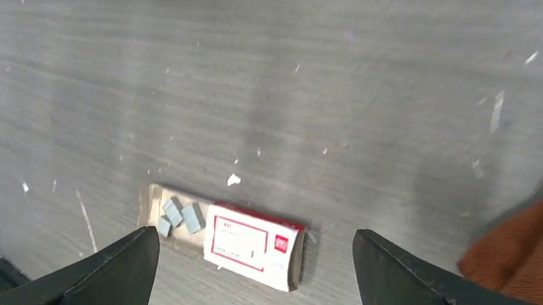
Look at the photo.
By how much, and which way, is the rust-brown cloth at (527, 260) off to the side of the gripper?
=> right: 10.7 cm
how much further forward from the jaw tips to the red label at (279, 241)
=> 4.2 cm
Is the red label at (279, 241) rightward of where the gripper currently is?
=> yes
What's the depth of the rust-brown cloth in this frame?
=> 15.0 cm
